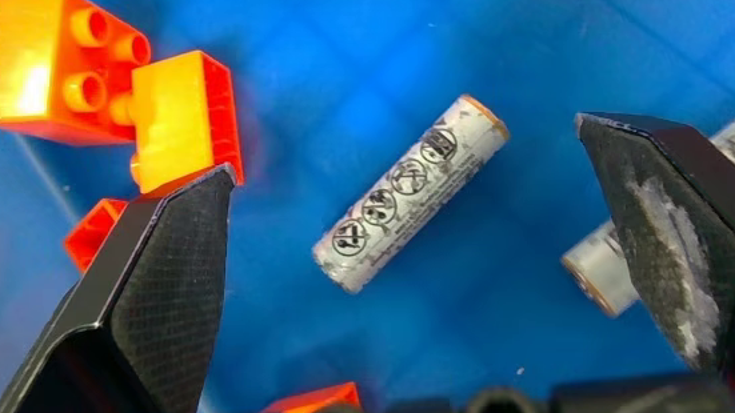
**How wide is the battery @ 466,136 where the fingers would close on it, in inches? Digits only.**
0.5

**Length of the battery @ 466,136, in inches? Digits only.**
2.1

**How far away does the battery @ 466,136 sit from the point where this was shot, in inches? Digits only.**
4.7

